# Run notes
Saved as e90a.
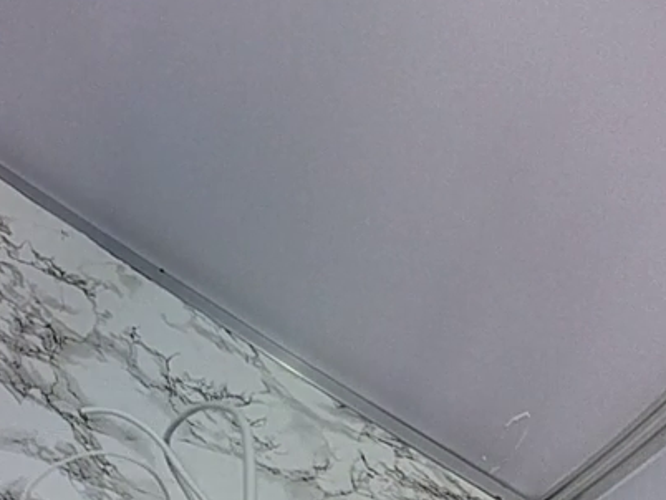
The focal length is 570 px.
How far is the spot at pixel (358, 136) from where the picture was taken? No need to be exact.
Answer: 50 centimeters
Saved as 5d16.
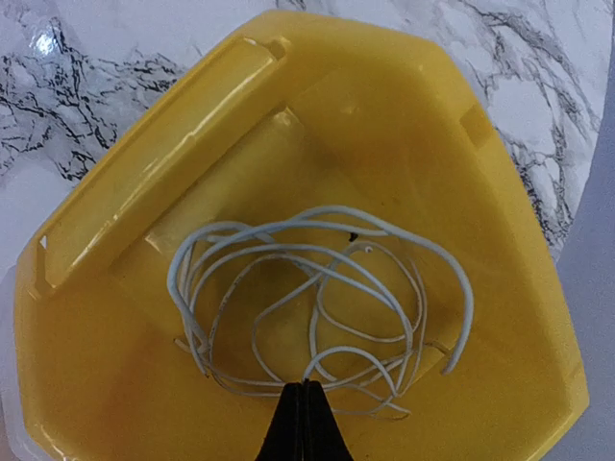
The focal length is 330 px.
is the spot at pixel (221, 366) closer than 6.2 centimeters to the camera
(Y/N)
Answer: N
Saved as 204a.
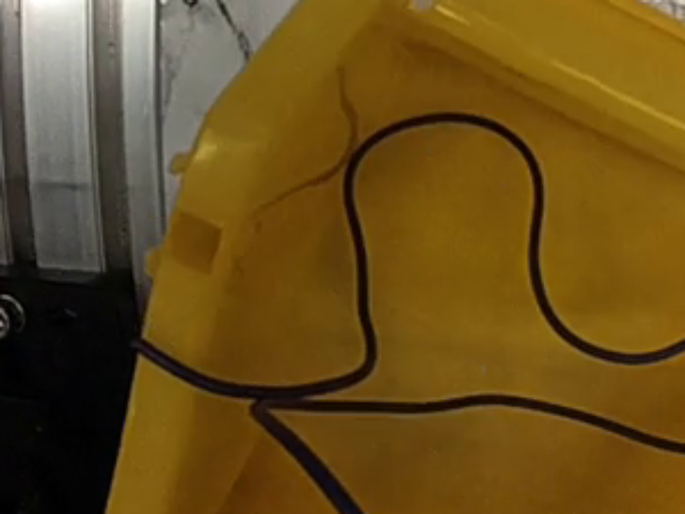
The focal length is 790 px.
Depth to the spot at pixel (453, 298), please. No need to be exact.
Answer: 17 centimeters
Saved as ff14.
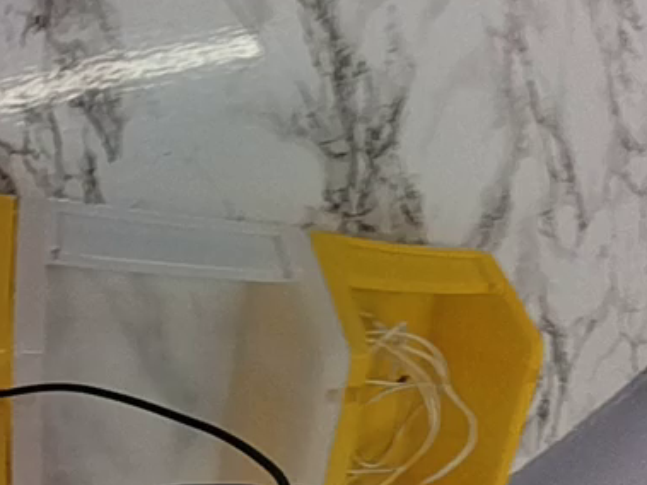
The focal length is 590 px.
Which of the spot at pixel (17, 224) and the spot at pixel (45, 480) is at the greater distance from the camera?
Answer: the spot at pixel (45, 480)
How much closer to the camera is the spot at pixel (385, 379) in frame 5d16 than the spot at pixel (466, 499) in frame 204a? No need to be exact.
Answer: 4 centimeters
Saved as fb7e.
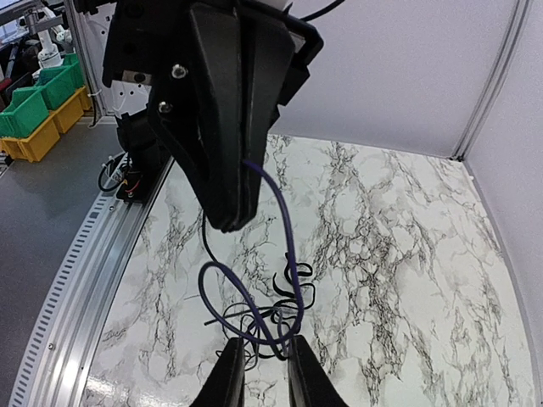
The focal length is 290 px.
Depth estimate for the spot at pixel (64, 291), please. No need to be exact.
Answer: 39 centimeters
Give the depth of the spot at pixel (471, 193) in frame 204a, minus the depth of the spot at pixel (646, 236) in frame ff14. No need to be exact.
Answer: -30 centimeters
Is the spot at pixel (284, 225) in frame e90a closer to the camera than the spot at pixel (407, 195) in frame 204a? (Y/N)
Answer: N
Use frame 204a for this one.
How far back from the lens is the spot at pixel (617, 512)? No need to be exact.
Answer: 18 centimeters
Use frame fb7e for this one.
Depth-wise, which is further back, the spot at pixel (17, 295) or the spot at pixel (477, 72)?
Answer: the spot at pixel (477, 72)
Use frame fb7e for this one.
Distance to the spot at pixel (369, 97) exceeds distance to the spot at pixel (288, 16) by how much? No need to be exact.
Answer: 51 centimeters
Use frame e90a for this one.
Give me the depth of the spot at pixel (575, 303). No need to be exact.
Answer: 48 centimeters
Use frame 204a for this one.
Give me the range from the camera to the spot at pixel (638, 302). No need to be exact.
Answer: 16 centimeters
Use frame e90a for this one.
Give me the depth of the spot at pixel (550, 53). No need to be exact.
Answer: 40 centimeters
